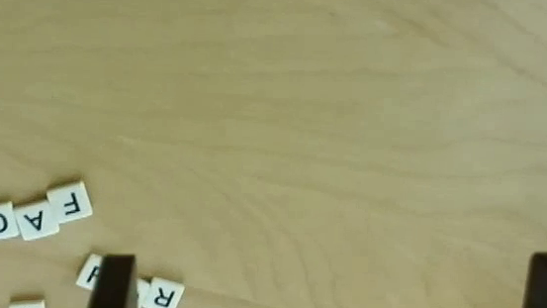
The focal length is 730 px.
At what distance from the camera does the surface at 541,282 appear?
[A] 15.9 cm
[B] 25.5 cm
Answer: A
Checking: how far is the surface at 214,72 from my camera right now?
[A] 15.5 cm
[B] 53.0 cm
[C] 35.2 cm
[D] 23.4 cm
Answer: C
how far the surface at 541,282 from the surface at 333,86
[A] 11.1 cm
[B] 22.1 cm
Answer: B
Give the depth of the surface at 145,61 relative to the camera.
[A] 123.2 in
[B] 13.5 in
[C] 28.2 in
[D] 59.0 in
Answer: B
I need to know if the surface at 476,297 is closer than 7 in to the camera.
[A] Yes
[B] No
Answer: B
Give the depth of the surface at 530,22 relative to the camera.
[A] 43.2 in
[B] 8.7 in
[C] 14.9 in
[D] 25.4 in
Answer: C
